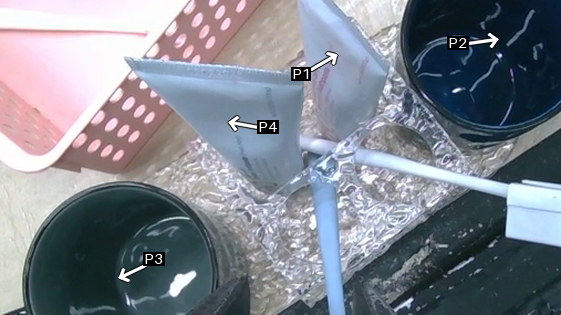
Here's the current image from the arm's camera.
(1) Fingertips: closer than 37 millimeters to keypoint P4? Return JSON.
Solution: {"value": false}
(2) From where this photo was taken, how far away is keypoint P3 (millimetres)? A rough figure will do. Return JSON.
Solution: {"value_mm": 289}
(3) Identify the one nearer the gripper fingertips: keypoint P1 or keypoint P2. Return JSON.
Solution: {"value": "keypoint P1"}
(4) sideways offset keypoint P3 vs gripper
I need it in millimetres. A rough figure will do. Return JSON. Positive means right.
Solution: {"right_mm": -117}
